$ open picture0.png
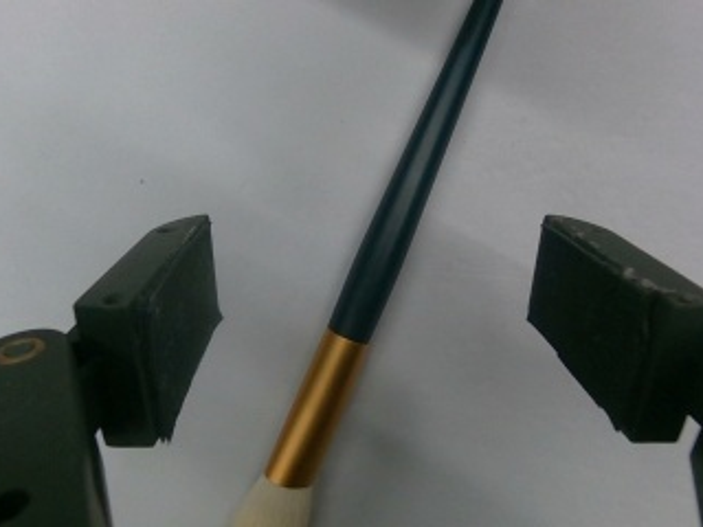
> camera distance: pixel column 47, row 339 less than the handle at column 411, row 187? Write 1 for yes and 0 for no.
1
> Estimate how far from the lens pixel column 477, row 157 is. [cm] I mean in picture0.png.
13.1 cm
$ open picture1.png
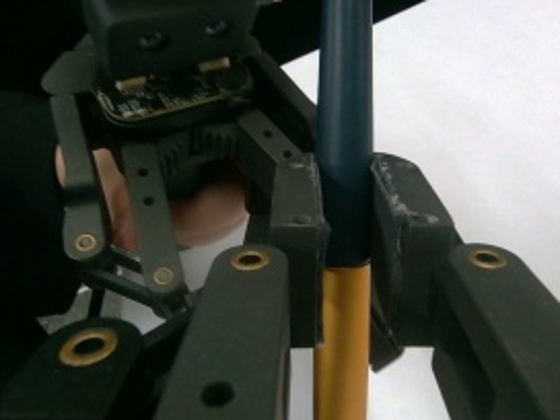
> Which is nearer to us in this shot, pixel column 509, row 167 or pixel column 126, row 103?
pixel column 126, row 103
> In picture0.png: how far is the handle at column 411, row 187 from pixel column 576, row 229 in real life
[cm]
4.6 cm
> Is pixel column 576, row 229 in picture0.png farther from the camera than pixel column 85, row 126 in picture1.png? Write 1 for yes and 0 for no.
0
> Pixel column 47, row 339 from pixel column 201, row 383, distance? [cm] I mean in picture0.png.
8.0 cm
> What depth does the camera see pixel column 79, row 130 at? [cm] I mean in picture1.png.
14.0 cm
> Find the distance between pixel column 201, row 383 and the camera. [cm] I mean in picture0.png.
14.5 cm
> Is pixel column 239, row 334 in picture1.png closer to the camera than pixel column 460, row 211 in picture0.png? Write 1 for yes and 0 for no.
1
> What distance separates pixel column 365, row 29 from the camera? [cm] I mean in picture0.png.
13.1 cm
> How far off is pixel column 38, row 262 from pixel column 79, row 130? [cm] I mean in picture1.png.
16.3 cm
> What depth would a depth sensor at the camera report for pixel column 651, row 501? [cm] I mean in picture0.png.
13.5 cm
